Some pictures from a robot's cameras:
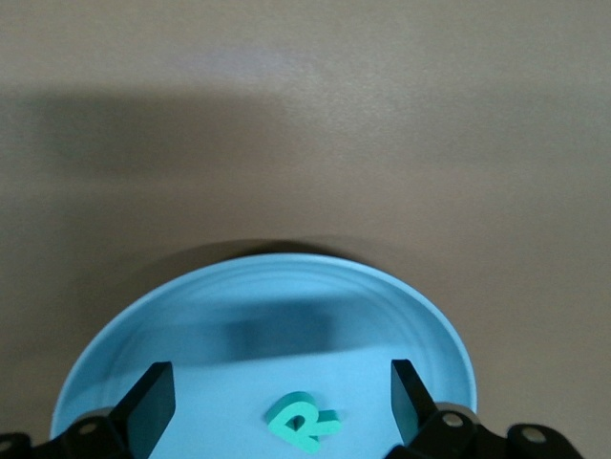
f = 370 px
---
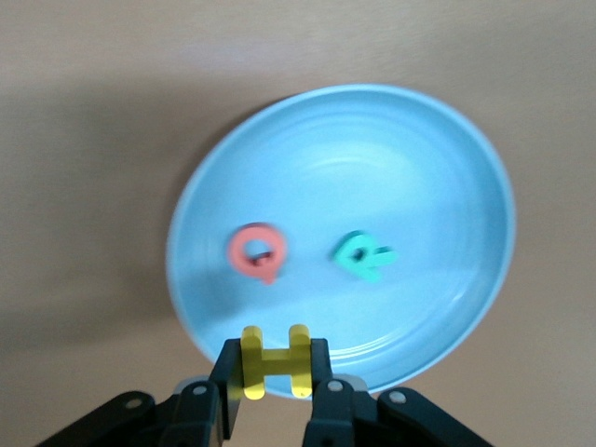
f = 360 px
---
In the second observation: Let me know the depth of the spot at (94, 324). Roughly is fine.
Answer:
The camera sees the spot at (94, 324) at a depth of 22 cm.
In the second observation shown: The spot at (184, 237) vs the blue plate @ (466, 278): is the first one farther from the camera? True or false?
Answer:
False
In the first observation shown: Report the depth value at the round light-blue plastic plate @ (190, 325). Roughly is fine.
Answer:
The round light-blue plastic plate @ (190, 325) lies at roughly 17 cm from the camera.
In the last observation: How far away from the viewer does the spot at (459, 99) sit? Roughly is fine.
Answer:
The scene depth at the spot at (459, 99) is 20 cm.
